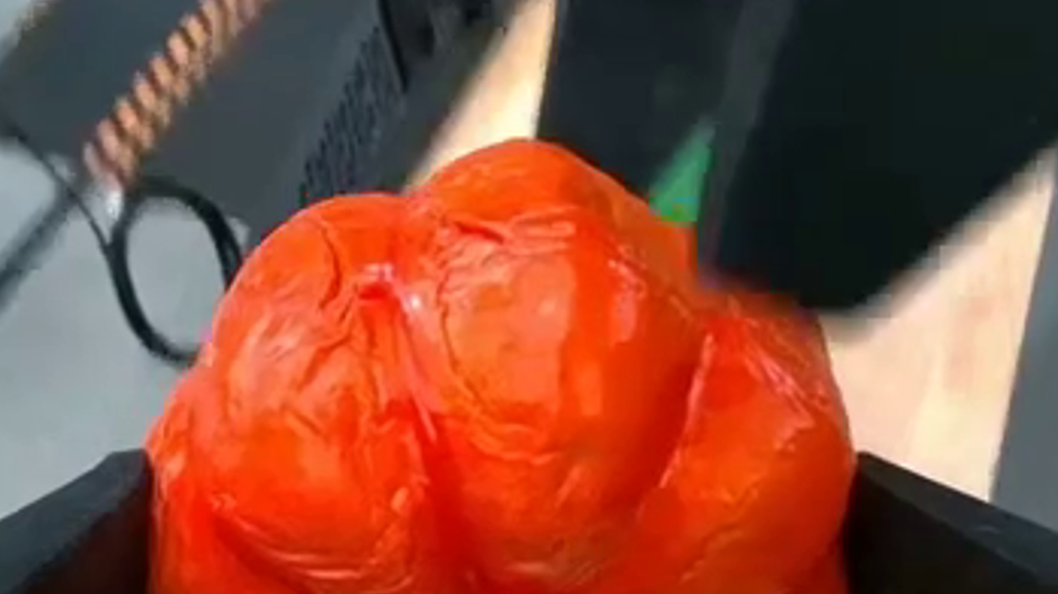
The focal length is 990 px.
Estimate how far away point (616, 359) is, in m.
0.078
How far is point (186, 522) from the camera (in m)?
0.088
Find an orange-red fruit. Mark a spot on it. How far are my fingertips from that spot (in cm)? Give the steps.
Where the fingertips would meet: pixel (505, 511), depth ≈ 11.0 cm
Orange-red fruit: pixel (504, 447), depth ≈ 7.8 cm
Forward = object depth − fingertip depth = 7.8 − 11.0 = -3.2 cm
Right of the fingertips ≈ -0.3 cm
Down from the fingertips ≈ -1.1 cm
Total distance = √(forward² + right² + down²) = √((-3.2)² + (-0.3)² + (-1.1)²) = 3.4 cm
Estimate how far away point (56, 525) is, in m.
0.086
